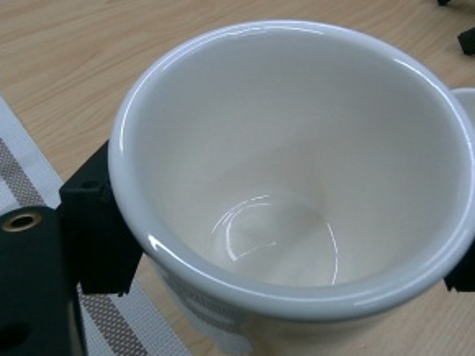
**How wide does the hand have to open to take the white cup at column 295, row 168?
Options: 7.7 cm | 13.9 cm | 45.8 cm | 25.2 cm**
7.7 cm

**Estimate the distance from the camera to the white cup at column 295, row 168.
Options: 26.2 cm | 12.0 cm**
12.0 cm

